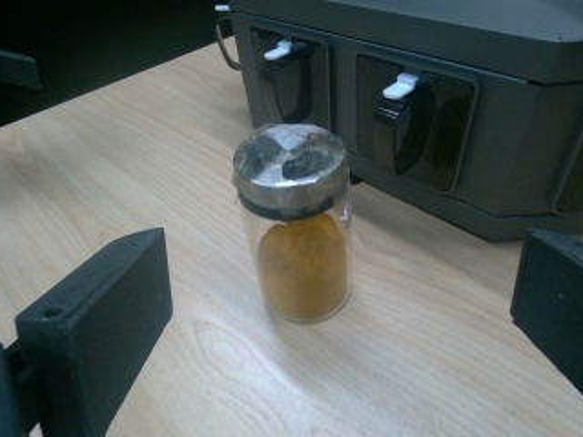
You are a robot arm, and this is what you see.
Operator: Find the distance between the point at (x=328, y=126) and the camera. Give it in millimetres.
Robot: I'd say 317 mm.
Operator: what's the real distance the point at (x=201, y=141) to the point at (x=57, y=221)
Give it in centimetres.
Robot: It's about 15.5 cm.
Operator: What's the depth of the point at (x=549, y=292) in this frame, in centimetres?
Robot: I'd say 8.3 cm.
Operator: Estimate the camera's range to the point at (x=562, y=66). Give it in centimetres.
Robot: It's roughly 18.7 cm from the lens.
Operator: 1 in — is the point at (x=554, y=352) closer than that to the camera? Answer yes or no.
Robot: no
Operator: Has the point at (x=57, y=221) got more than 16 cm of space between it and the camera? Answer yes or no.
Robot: yes
